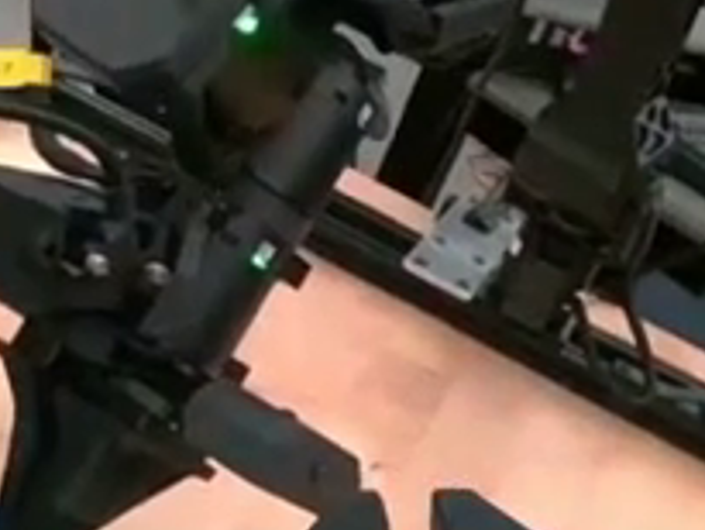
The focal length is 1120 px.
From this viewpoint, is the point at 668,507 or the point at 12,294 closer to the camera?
the point at 12,294

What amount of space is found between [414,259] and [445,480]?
0.218 metres

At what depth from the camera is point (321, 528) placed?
9.6 cm

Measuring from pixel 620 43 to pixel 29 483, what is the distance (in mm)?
413

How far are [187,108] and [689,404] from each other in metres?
0.494

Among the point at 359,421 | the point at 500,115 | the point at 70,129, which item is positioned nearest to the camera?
the point at 70,129

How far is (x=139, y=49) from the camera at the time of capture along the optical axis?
30.4 cm

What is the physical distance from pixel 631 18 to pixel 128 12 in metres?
0.378

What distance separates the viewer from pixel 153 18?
307 millimetres

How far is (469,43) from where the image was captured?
14.95 inches

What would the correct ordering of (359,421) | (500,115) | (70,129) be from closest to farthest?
(70,129)
(359,421)
(500,115)

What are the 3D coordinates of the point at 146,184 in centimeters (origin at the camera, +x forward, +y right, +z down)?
(36.4, -6.8, -2.6)

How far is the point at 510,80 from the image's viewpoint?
41.95 inches

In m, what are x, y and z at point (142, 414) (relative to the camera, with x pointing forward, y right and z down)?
(0.351, -0.067, 0.048)

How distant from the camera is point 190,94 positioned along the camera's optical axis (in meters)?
0.311

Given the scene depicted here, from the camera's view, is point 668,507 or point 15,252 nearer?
point 15,252

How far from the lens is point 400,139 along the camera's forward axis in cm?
119.6

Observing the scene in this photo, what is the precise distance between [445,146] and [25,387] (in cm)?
80.5

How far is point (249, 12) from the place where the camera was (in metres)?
0.314

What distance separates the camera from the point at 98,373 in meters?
0.357

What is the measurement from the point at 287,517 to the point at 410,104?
2.512ft

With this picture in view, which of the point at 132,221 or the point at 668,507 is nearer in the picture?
the point at 132,221

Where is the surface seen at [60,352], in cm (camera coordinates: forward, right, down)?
(35.7, -9.5, 2.9)
